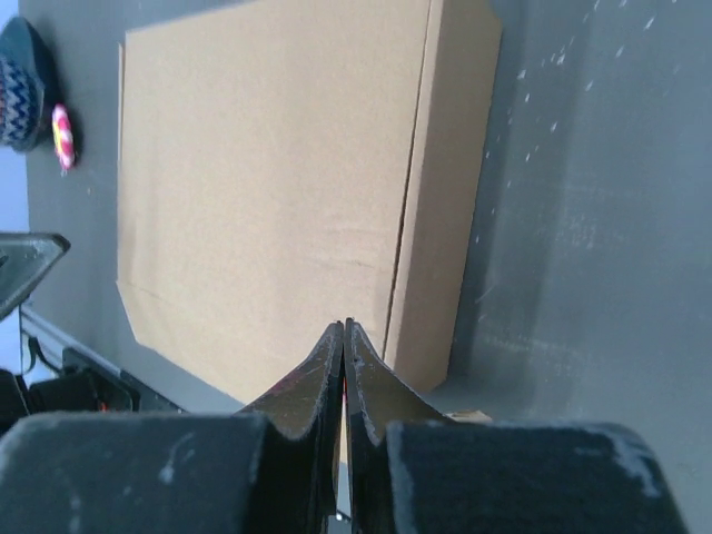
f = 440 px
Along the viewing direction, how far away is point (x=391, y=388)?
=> I'd say 0.090 m.
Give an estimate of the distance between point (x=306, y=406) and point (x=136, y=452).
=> That's roughly 0.050 m.
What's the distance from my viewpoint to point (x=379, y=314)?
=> I'd estimate 0.188 m.
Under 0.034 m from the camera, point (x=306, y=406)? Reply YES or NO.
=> NO
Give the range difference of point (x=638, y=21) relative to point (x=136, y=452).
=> By about 0.142 m.
